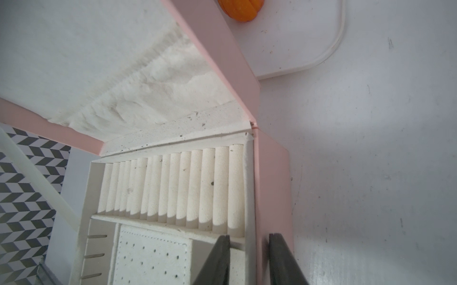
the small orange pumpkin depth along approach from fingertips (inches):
7.2
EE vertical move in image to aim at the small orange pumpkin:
up
